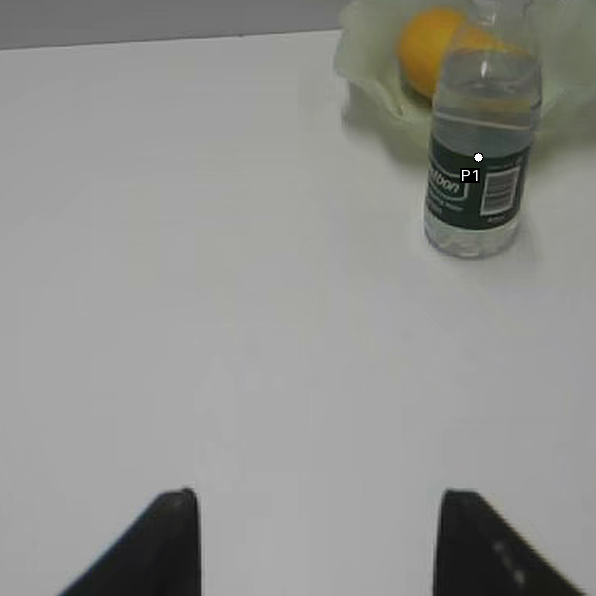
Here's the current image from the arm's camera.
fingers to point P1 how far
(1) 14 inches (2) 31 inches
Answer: (1)
